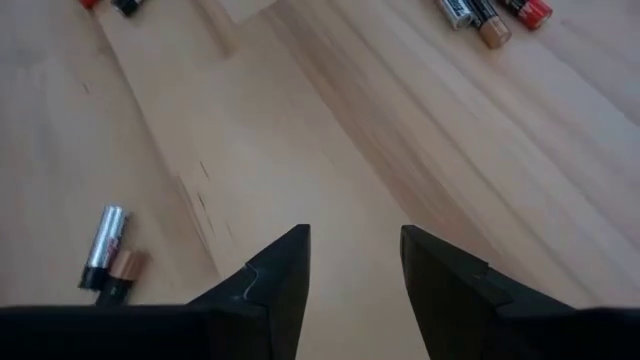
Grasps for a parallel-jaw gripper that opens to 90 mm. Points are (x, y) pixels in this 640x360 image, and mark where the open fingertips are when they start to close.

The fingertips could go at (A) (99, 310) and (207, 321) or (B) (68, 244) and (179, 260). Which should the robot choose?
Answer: B

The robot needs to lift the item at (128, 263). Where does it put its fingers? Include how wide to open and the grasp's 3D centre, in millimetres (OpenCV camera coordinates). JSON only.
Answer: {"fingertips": [[85, 249], [159, 256]], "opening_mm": 51, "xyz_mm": [-122, 43, 196]}

